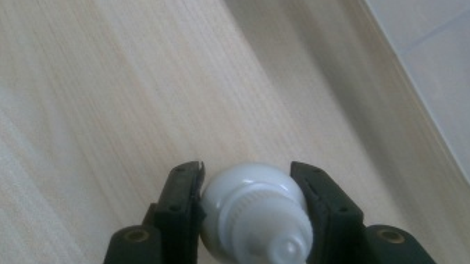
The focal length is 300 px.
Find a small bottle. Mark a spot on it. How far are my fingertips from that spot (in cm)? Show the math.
Where the fingertips would meet: pixel (240, 182), depth: about 11.2 cm
Small bottle: pixel (256, 232), depth: about 7.2 cm
Ahead = object depth - fingertip depth = 7.2 - 11.2 = -4.0 cm
Right of the fingertips: about 0.1 cm
Down from the fingertips: about 1.0 cm
Total distance = sqrt(ahead^2 + right^2 + down^2) = sqrt((-4.0)^2 + 0.1^2 + 1.0^2) = 4.1 cm
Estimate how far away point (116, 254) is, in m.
0.063
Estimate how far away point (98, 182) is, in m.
0.127
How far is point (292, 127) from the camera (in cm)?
13.4
